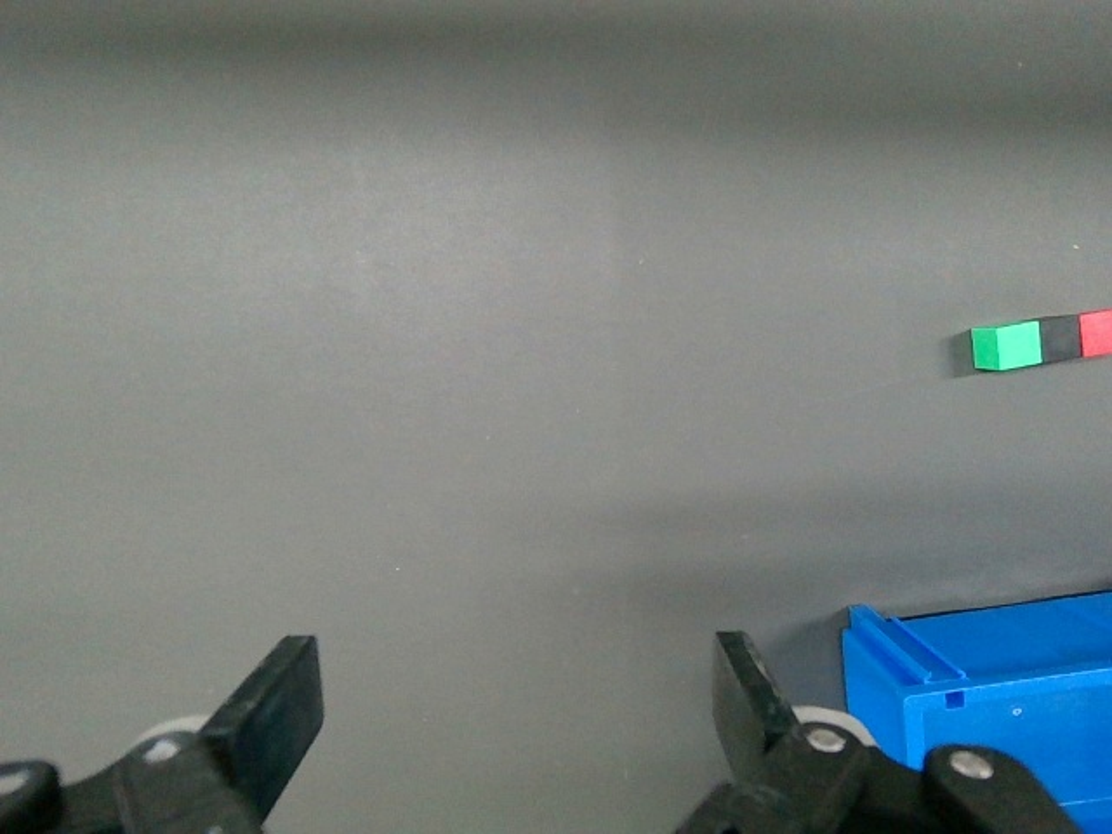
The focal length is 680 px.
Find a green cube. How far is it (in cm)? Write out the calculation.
Position in the image: (1010, 346)
Edge pixels: (1004, 326), (1009, 369)
Span in the image = sqrt((1009 - 1004)^2 + (369 - 326)^2) = 43 px
Physical span: about 3.6 cm
Depth = focal length * physical span / span in the image = 680 * 3.6 / 43 = 56.9 cm
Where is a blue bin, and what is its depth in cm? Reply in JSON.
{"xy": [1013, 678], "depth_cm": 46.7}
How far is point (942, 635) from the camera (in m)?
0.559
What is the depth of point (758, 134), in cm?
55.9
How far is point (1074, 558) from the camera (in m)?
0.606
